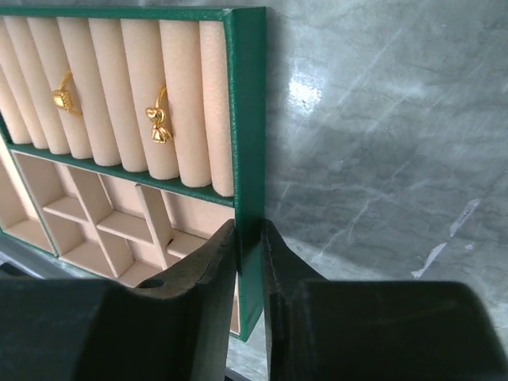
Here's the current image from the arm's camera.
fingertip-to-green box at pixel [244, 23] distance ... 8.7 cm
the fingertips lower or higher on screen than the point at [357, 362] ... higher
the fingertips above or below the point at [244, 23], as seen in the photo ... below
